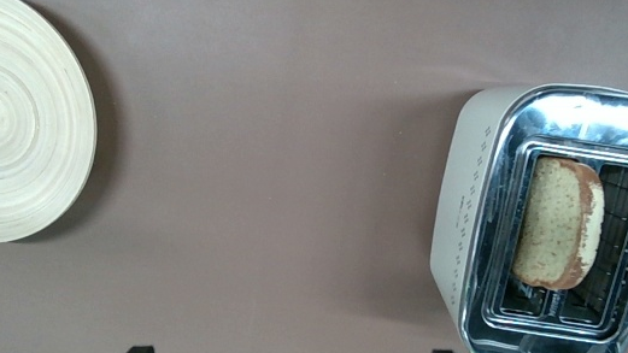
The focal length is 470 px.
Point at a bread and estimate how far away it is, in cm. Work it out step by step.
Pixel: (559, 236)
Edges: (548, 287), (576, 161)
Apparent span = sqrt((576 - 548)^2 + (287 - 161)^2) = 129 px
True span ≈ 10.0 cm
Depth = focal length * true span / apparent span = 470 * 10.0 / 129 = 36.4 cm
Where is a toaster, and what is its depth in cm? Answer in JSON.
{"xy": [516, 325], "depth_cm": 40.4}
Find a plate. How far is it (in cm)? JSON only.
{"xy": [18, 134], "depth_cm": 55.8}
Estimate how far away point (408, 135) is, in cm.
54.7
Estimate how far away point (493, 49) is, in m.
0.524
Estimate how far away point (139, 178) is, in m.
0.574
